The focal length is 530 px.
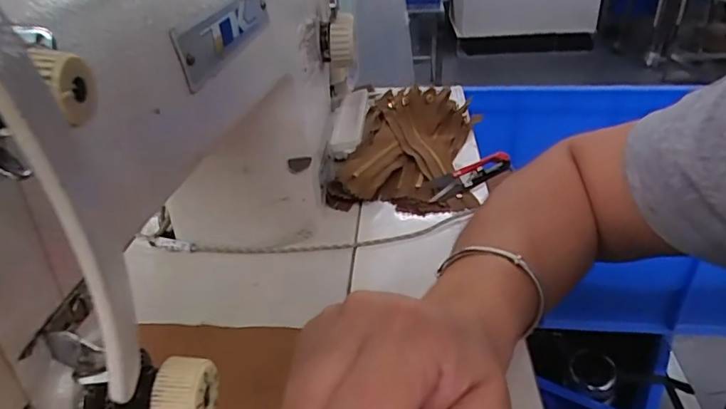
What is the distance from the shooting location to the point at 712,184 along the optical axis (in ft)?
0.93

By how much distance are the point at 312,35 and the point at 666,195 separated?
0.850 feet

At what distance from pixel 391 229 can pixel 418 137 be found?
0.465ft

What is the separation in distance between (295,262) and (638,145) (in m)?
0.24

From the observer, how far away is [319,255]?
0.40 meters

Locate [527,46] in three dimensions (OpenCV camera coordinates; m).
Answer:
(0.803, -0.768, 2.585)

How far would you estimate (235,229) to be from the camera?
0.40 meters

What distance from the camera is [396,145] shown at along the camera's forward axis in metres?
0.53

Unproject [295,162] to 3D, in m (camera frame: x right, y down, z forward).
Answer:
(-0.048, -0.030, 0.377)

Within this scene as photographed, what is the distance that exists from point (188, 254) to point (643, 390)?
724 millimetres

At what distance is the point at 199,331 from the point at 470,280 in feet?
0.57

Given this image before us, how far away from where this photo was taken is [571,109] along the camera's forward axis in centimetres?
85.0

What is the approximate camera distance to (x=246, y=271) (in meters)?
0.40

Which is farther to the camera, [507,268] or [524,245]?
[524,245]

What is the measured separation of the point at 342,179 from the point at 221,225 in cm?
11.1

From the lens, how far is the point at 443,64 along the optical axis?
2714mm

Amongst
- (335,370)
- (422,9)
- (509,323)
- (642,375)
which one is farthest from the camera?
(422,9)

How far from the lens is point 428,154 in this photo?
19.78 inches

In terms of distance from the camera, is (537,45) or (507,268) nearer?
(507,268)

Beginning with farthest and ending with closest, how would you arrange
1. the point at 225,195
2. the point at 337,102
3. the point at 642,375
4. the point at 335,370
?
1. the point at 642,375
2. the point at 337,102
3. the point at 225,195
4. the point at 335,370

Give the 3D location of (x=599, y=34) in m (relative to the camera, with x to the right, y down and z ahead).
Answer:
(1.160, -0.832, 2.601)

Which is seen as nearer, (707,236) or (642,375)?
(707,236)

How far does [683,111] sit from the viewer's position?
0.31 m
